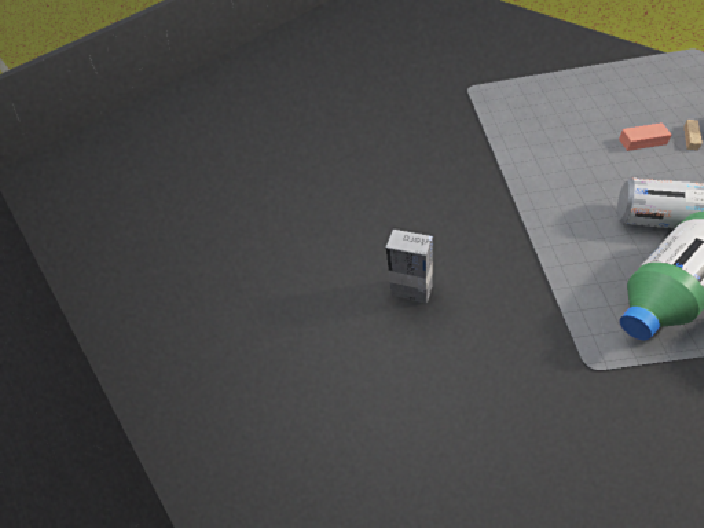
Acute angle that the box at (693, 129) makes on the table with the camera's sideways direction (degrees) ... 72°
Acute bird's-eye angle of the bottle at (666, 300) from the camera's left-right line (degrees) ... 41°
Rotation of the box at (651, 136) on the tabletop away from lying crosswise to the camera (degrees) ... 5°
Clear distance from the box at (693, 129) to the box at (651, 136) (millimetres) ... 23 mm
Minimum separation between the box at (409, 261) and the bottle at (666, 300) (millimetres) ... 188 mm
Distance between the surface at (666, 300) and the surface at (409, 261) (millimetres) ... 240 mm
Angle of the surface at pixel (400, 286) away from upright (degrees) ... 0°
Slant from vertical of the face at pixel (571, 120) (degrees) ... 90°
